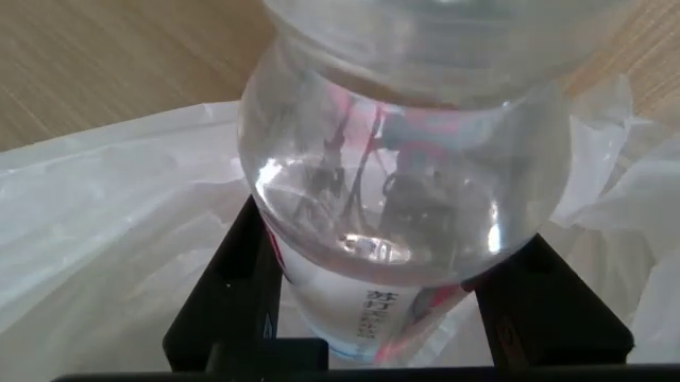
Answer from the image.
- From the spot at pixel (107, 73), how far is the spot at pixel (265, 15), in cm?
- 10.5 cm
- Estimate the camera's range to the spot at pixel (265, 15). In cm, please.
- 23.5 cm
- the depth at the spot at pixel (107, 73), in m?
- 0.202 m
